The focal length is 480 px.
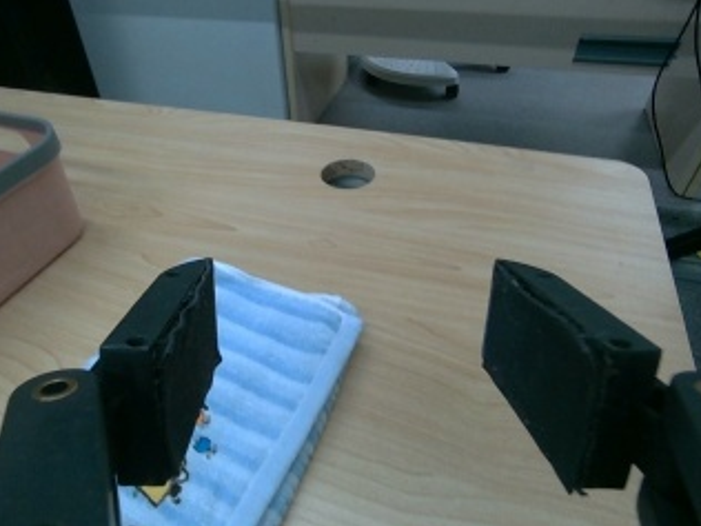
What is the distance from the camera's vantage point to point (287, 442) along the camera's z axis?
0.764 ft

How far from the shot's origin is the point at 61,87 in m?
1.38

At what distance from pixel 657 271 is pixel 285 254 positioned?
0.847ft

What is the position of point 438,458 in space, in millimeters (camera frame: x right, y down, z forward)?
(43, 98, 246)

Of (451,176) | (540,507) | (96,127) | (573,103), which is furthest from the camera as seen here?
(573,103)

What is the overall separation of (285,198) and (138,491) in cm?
25.9

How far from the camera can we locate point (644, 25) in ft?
3.83

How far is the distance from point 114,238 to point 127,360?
1.153 feet

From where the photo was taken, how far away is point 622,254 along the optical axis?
1.176 feet

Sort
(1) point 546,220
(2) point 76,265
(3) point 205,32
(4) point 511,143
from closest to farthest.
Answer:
(2) point 76,265
(1) point 546,220
(3) point 205,32
(4) point 511,143

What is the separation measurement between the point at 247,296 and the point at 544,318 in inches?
9.40

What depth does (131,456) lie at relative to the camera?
0.227 feet

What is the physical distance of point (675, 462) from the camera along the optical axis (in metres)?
0.06

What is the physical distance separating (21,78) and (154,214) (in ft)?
4.57

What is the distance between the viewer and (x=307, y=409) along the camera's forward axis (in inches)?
9.68

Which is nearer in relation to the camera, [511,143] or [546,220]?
[546,220]

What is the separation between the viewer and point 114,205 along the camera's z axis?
1.347 ft

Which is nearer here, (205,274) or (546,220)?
(205,274)

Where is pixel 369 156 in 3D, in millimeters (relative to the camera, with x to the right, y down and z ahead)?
(17, -102, 464)

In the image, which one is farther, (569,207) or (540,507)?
(569,207)

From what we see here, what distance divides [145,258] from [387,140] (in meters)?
0.26

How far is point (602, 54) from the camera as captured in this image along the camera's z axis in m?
1.23

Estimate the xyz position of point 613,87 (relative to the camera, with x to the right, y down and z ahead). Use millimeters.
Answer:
(988, -663, 1899)
